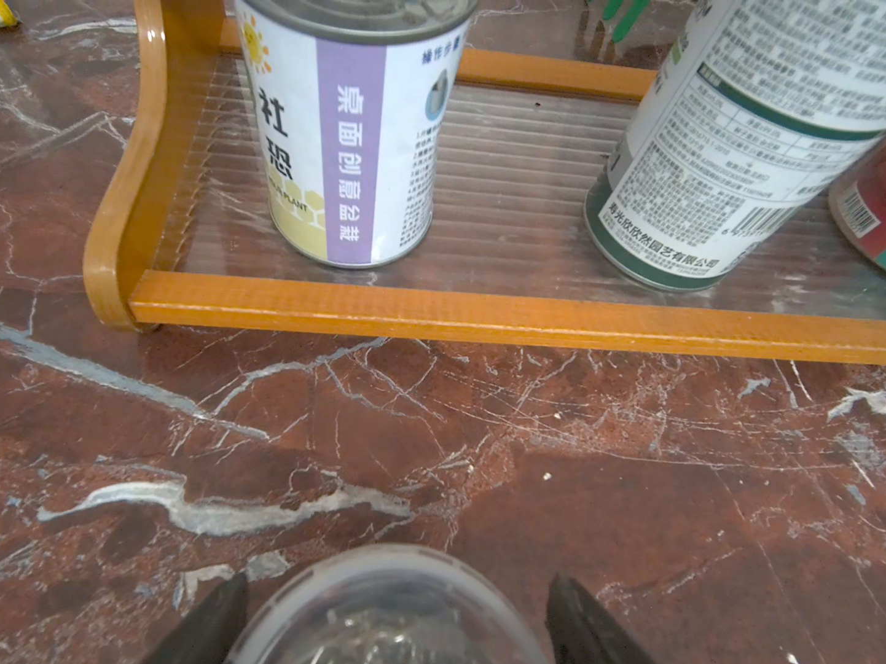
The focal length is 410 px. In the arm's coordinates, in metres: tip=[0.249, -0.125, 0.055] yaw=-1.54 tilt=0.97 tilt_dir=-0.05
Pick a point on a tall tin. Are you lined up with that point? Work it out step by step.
Tall tin: pixel (784, 85)
Where the gripper would land if lowered vertically: (378, 602)
Error right in the image ≈ 0.112 m
Error up in the image ≈ 0.125 m
Image right, in the arm's axes = (cos(yaw), sin(yaw)) = (cos(-1.54), sin(-1.54)) = (0.031, -1.000)
Image up, in the arm's axes = (-sin(yaw), cos(yaw)) = (1.000, 0.031)
Move = error right × image right + error up × image up = 0.112 × (0.031, -1.000) + 0.125 × (1.000, 0.031) = (0.128, -0.108) m
New position = tip + move = (0.249, -0.125) + (0.128, -0.108) = (0.377, -0.233) m
Distance to move = √(0.128² + (-0.108)²) = 0.167 m
Lined up (within 0.02 m)? 0.167 ≥ 0.02, so no
